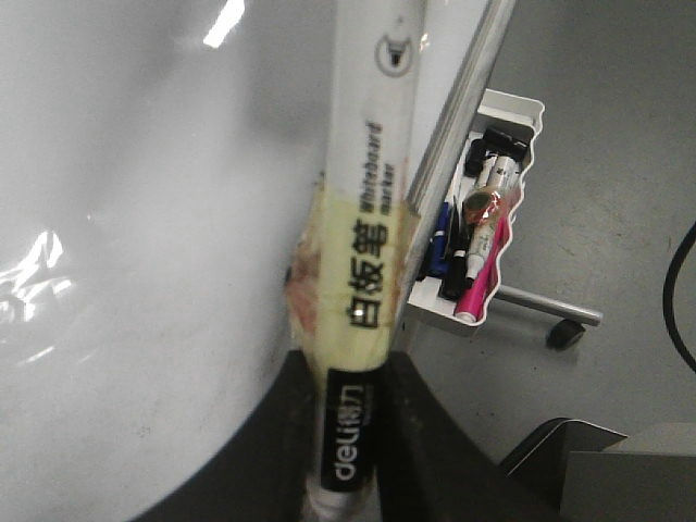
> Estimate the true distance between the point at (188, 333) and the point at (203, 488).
0.101 meters
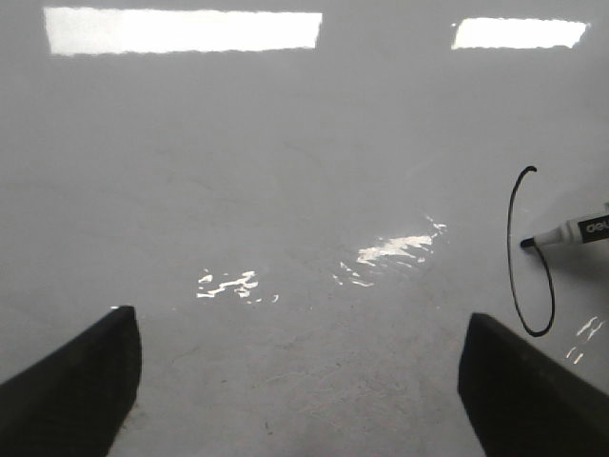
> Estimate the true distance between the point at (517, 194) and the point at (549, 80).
0.077 meters
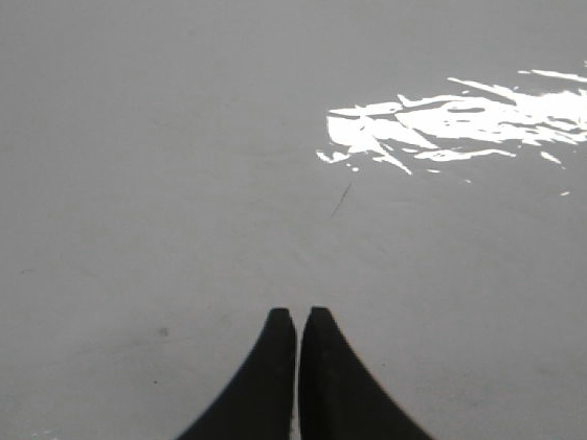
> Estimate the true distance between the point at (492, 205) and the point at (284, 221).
0.085 meters
